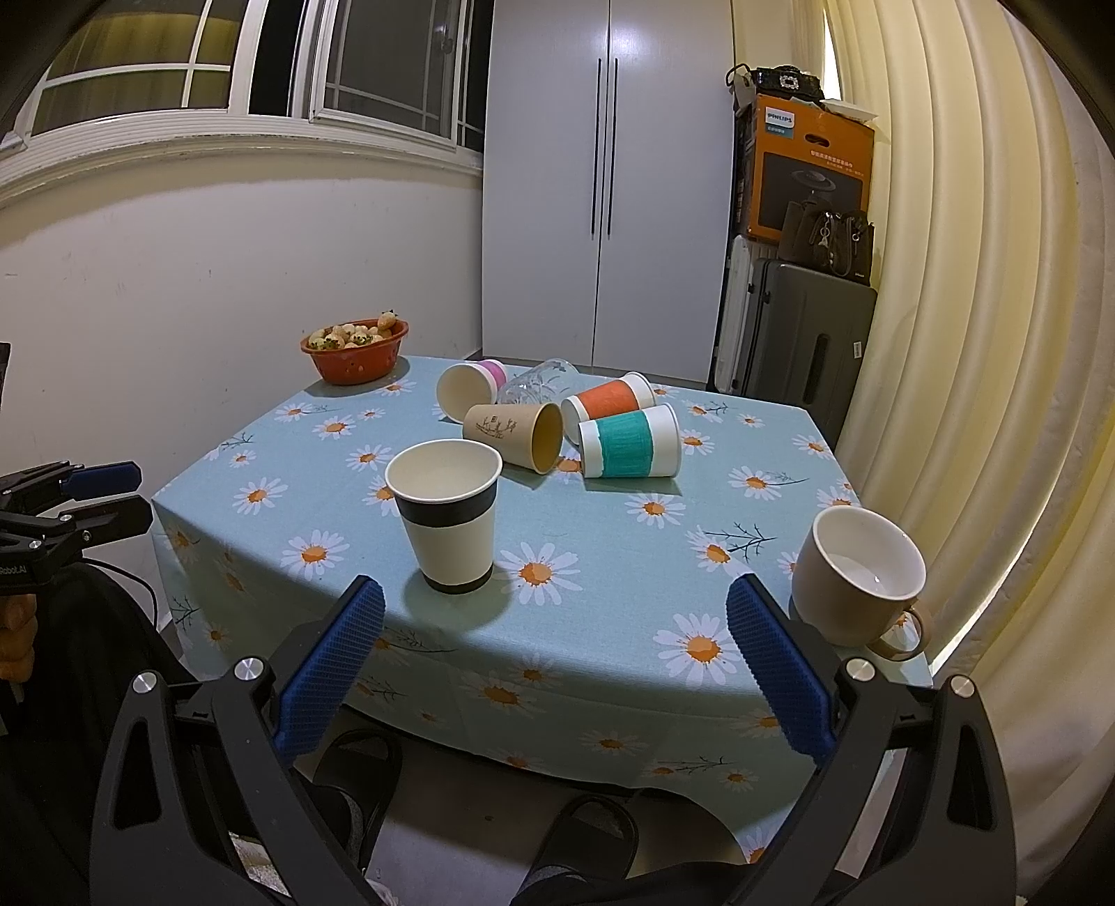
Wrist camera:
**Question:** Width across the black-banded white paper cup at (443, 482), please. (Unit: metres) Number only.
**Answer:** 0.060

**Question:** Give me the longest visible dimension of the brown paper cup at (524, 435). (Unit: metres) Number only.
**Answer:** 0.099

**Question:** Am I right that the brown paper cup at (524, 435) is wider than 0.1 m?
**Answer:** No.

